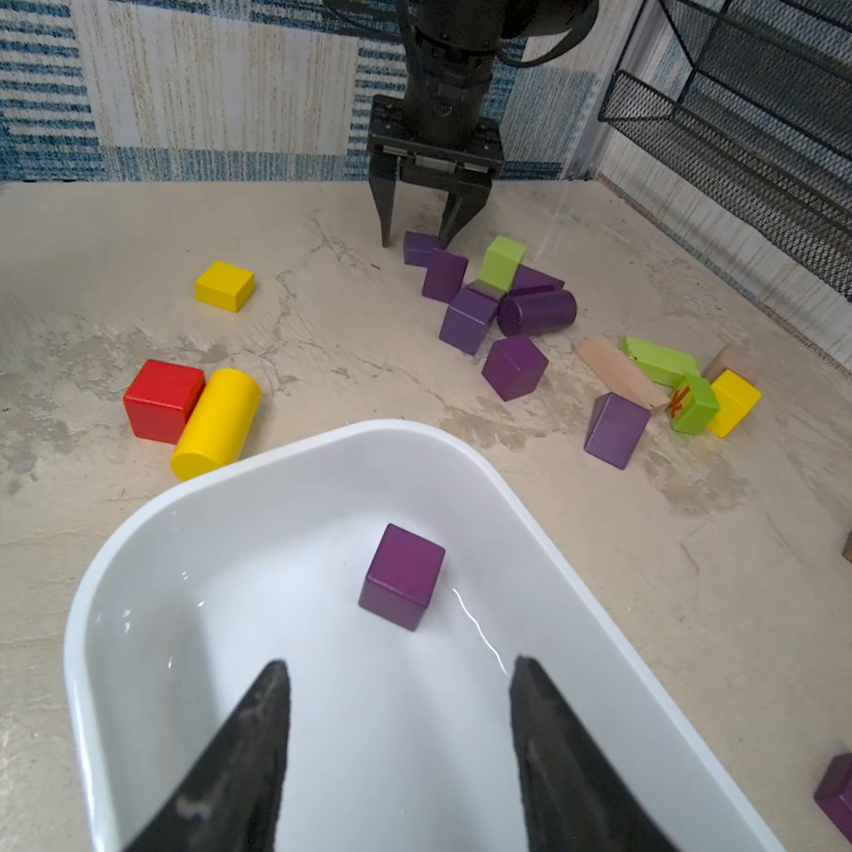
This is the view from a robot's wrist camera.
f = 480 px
**If the photo were rotated 180 degrees, would the yellow cylinder at 209,448 be to the right or left of the purple cylinder at 540,312?**
right

**If a depth image from this camera shows near things brighter, would the purple brick at 407,560 appear darker than the purple cylinder at 540,312?**
no

**If the purple cylinder at 540,312 and the yellow cylinder at 209,448 were both pushed rightward across the camera's view, which of the yellow cylinder at 209,448 or the purple cylinder at 540,312 would be in the lead?**
the purple cylinder

**Which side of the red block at 166,388 would I tap, left or right as seen in the image, to move it farther from the purple brick at 407,560?**
right

**Moving your eyes downward from the top of the picture, which do you hit first: the yellow cylinder at 209,448 or the purple cylinder at 540,312?**
the purple cylinder

**Suppose a caption reads 'the purple brick at 407,560 appears on the right side of the red block at 166,388'. Is the caption in error?**
no

